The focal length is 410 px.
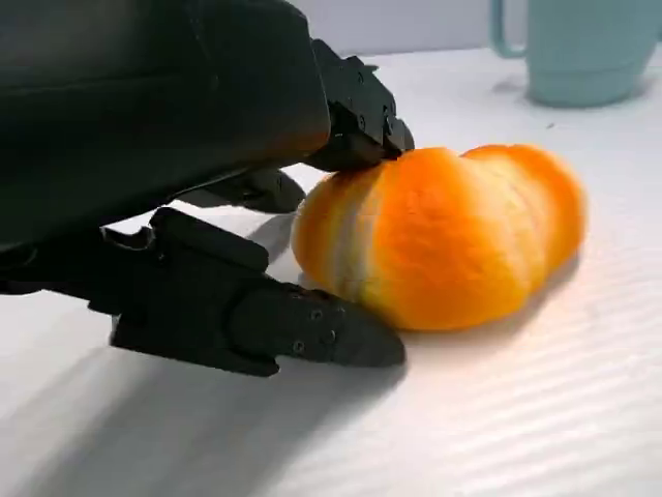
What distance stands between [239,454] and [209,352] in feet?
0.129

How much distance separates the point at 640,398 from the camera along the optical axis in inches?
3.87

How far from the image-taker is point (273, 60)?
74 millimetres

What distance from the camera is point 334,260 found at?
0.127 m

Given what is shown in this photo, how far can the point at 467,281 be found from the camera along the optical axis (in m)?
0.107

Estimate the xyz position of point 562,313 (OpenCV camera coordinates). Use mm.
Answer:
(70, 20, 125)

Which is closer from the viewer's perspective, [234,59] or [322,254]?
[234,59]

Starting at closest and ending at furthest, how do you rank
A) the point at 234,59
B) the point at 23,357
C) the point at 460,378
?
the point at 234,59
the point at 460,378
the point at 23,357

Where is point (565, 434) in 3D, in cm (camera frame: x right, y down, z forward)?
(5.4, 4.3, 9.5)

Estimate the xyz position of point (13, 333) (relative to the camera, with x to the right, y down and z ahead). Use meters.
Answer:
(-0.139, 0.036, 0.173)

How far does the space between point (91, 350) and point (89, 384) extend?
0.019 meters

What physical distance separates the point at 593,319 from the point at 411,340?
54mm

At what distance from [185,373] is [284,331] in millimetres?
61

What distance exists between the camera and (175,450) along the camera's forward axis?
4.36 inches

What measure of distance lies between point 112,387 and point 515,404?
0.411 feet

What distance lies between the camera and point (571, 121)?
245 millimetres

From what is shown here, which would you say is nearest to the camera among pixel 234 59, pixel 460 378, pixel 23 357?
pixel 234 59

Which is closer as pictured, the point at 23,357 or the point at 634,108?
the point at 23,357

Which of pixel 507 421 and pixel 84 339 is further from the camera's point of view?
pixel 84 339

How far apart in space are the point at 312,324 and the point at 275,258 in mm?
88

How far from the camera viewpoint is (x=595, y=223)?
15.9cm

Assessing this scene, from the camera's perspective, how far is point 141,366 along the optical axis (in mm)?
142

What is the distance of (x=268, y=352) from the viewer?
0.298 feet
